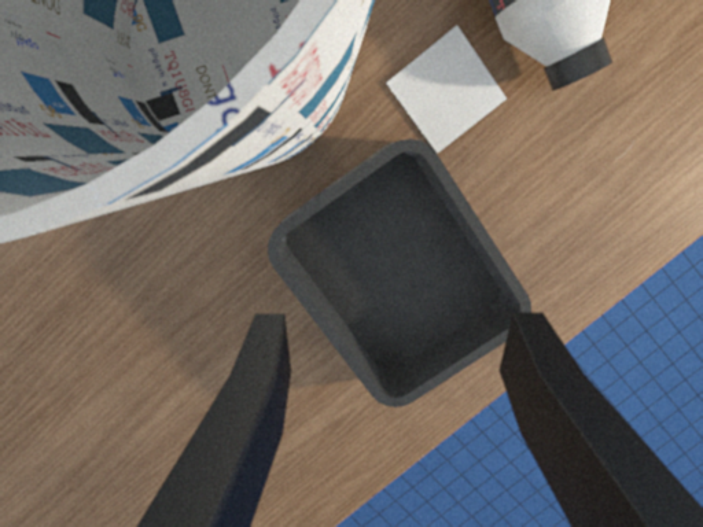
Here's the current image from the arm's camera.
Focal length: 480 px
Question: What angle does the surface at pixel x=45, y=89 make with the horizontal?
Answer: 88°

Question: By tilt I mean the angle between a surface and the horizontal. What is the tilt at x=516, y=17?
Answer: 65°

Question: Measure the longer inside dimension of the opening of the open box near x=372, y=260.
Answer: 11 cm

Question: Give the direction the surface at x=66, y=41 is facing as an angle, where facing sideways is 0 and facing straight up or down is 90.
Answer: 1°

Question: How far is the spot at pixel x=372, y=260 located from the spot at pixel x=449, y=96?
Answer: 10 cm

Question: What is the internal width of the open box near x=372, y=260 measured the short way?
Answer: 9 cm

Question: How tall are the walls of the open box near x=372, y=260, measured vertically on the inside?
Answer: 4 cm

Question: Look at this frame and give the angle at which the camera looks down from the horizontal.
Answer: 78°

